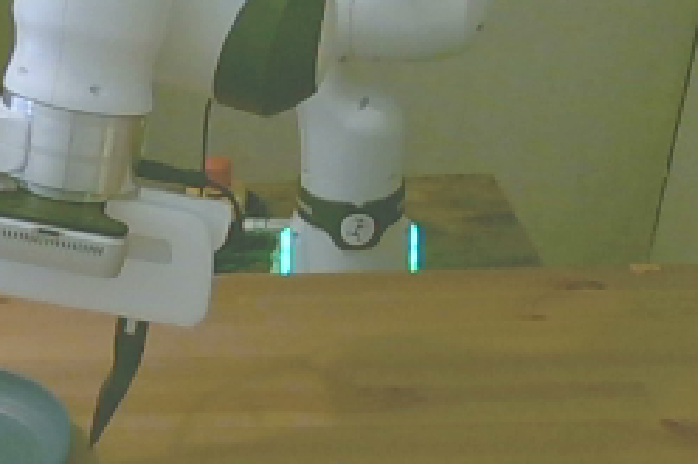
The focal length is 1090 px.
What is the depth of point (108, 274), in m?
0.666
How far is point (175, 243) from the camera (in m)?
0.658
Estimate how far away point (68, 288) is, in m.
0.669
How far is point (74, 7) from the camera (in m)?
0.579
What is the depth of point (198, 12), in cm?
64.5
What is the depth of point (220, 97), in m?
0.679
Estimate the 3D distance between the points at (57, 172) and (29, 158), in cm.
1.8
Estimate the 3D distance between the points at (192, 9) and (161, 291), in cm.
16.7
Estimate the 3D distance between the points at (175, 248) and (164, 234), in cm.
1.1
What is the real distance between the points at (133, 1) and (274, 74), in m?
0.105
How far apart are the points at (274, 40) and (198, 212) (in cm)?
10.8
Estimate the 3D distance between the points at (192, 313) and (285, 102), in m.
0.142
